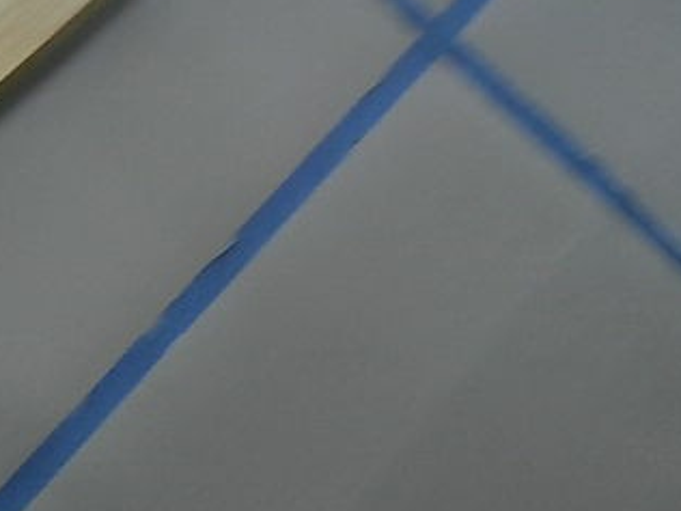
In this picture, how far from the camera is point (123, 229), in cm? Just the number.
32.7
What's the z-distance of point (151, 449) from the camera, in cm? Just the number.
32.0
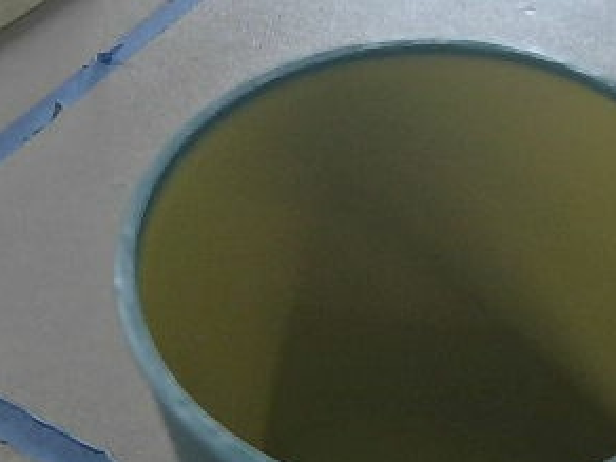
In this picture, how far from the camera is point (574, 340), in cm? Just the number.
16.5
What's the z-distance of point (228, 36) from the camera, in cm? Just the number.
34.9
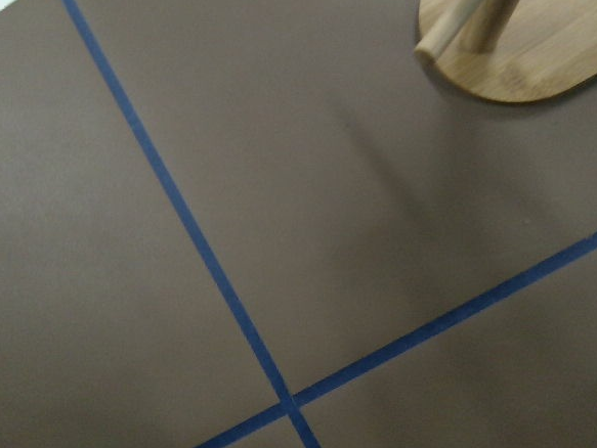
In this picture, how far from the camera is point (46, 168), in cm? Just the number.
38.4
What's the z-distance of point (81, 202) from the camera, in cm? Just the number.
37.7
